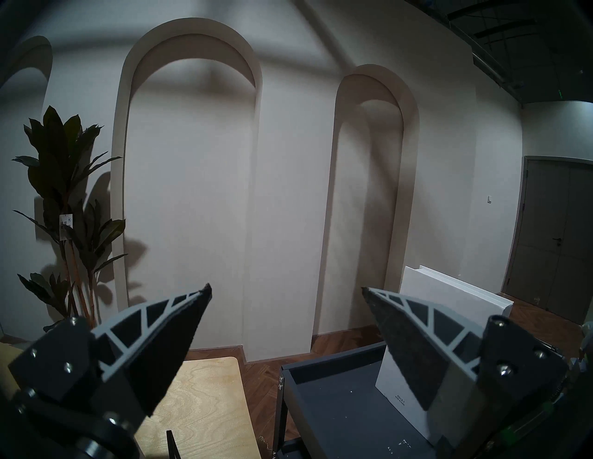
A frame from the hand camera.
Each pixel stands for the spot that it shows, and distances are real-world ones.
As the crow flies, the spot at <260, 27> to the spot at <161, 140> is three feet.
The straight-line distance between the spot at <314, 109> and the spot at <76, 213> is five feet.
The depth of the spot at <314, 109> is five feet.
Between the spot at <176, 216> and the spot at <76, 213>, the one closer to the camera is the spot at <76, 213>.
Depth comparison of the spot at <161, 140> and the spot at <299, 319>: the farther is the spot at <299, 319>.
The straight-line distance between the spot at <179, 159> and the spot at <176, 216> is one foot.
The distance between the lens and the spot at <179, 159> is four feet.
